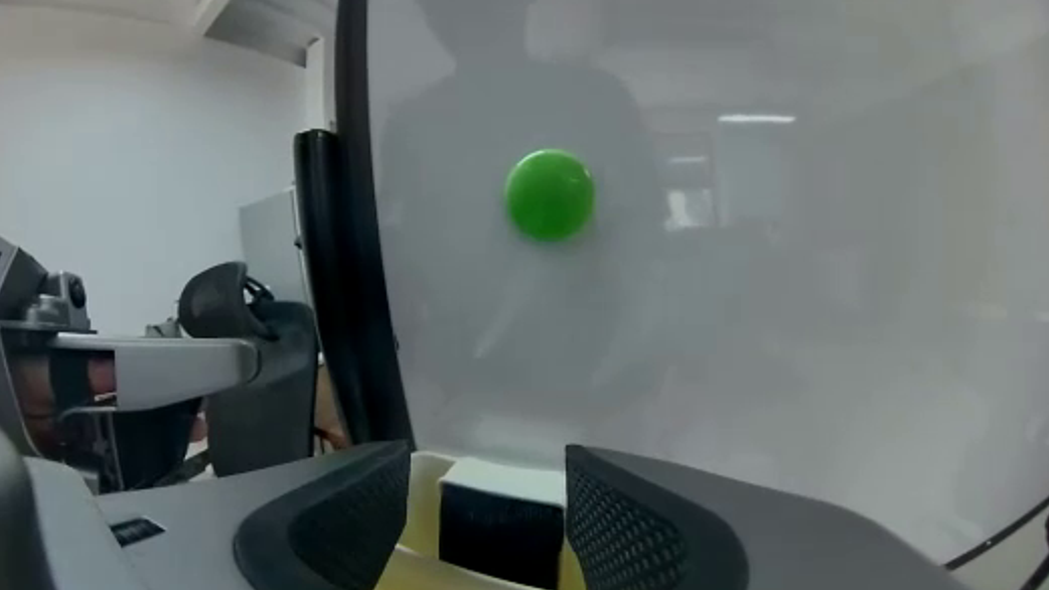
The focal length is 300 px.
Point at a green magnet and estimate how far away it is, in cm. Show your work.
Position in the image: (550, 194)
Edges: (549, 150), (549, 242)
Span in pixels = 242 - 150 = 92 px
True span ≈ 3.4 cm
Distance = focal length · true span / span in pixels = 300 · 3.4 / 92 = 11.1 cm
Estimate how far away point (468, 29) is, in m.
0.104
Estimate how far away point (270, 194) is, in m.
2.046
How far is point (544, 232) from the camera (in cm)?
10.8
